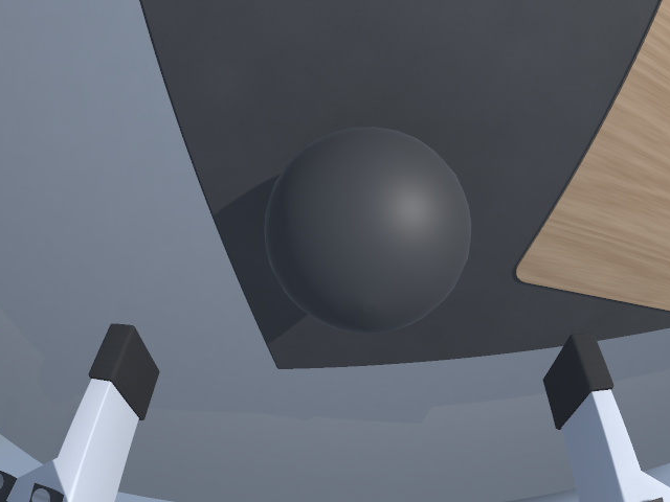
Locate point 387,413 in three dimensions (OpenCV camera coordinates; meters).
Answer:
(0.279, 0.869, 2.156)

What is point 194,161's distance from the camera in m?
0.162

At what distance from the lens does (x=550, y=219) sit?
6.73 inches

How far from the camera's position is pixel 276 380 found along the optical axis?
195.8cm

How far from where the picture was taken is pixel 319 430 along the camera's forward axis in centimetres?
233.2

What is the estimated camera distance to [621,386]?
6.590ft

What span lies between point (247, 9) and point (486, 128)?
94 mm

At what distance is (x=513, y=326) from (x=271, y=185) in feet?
0.503

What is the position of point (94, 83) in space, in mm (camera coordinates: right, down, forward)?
(-676, -469, 1005)

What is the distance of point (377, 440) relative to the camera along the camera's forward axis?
2.416m

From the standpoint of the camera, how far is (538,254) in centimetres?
18.5

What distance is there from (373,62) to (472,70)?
0.113 feet

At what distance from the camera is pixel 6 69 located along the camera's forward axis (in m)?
0.951

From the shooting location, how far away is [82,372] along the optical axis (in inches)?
82.75

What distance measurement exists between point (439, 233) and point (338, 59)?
0.226 feet

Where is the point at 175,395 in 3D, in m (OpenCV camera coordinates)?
(-0.884, 0.798, 2.158)

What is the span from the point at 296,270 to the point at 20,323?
242.4 cm
